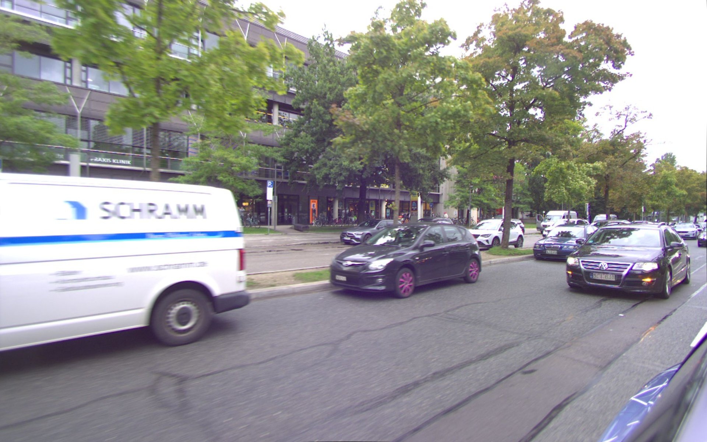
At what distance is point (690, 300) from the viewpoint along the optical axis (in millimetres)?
6920

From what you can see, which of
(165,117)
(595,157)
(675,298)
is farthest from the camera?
(595,157)

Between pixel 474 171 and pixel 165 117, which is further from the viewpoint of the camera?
pixel 474 171

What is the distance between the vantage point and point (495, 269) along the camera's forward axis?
35.9 ft

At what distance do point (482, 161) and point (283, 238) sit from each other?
11499mm

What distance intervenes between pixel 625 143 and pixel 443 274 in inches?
939

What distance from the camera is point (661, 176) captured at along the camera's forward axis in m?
28.4

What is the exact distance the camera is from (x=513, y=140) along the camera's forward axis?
15.4 metres

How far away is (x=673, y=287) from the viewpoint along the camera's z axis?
23.7 feet

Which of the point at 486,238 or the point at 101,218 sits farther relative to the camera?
the point at 486,238

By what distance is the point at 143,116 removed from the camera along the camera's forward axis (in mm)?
6367

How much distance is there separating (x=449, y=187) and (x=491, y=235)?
36177 mm

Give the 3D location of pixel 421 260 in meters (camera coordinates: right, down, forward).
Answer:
(1.49, 0.87, 7.48)

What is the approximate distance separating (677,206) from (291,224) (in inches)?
1567

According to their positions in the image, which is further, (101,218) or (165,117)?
(165,117)

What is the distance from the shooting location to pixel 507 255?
46.3 feet

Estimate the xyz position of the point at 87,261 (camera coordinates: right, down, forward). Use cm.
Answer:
(-272, 44, 380)

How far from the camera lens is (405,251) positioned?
7403mm

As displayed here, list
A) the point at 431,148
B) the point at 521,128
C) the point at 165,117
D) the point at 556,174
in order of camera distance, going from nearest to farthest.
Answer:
the point at 165,117
the point at 431,148
the point at 521,128
the point at 556,174

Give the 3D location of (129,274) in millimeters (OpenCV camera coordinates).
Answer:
(-2425, 614, 4032)

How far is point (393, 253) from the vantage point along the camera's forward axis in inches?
281

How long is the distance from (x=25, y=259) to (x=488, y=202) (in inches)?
1732

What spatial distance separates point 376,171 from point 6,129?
69.7 feet
